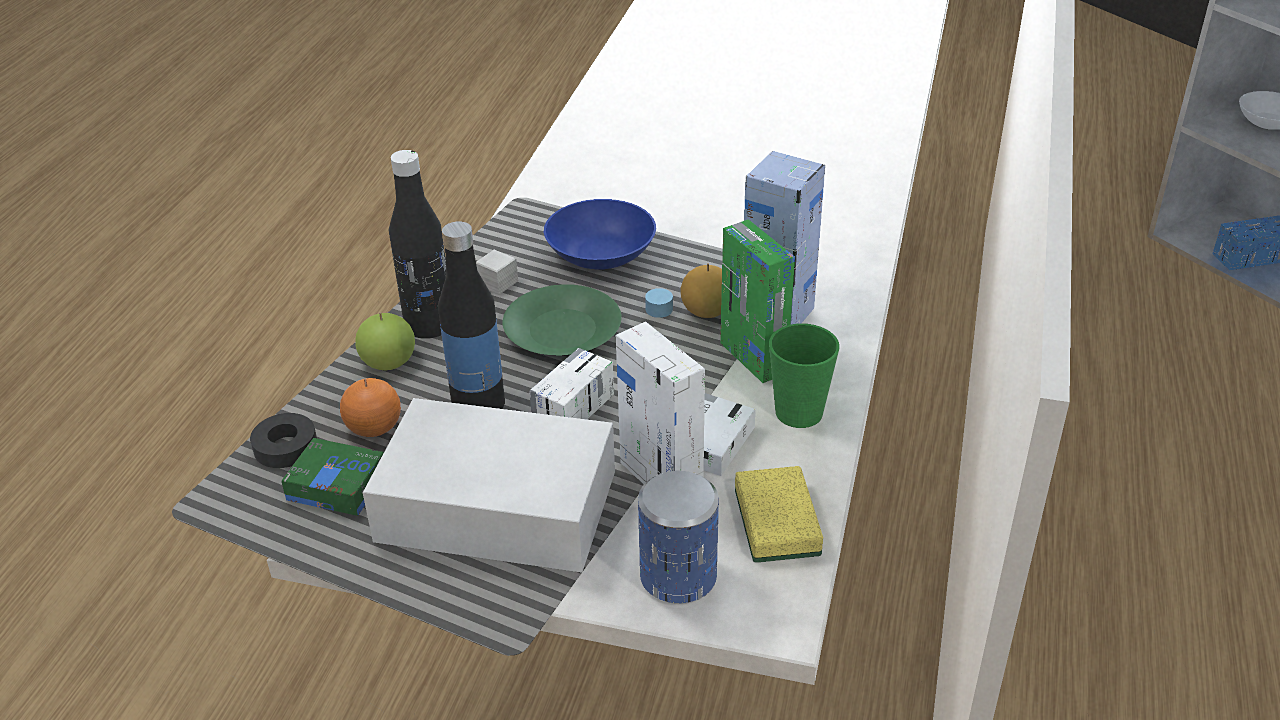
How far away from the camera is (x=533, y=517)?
1.24m

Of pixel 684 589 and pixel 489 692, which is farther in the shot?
pixel 489 692

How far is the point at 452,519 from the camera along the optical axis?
1.26 m

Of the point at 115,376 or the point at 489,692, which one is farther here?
the point at 115,376

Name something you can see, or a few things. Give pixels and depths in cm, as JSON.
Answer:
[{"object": "bottle", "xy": [469, 325], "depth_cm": 137.2}, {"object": "bowl", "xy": [600, 232], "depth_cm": 173.7}]

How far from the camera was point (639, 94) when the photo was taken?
2063mm

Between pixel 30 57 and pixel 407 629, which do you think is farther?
pixel 30 57

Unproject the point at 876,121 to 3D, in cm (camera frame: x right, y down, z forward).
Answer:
(35.7, -36.0, 198.0)

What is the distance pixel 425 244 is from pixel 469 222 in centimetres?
142.1

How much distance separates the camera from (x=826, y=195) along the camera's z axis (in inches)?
71.44

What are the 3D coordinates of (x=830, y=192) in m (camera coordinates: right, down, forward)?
(0.265, -0.233, 1.821)

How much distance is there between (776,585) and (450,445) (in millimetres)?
352

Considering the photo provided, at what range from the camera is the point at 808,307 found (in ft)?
5.20

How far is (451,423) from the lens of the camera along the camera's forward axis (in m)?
1.34

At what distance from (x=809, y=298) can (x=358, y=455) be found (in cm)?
56.8

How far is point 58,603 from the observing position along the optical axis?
2.05 m

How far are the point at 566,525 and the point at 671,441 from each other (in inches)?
5.23

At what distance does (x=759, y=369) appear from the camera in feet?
4.88
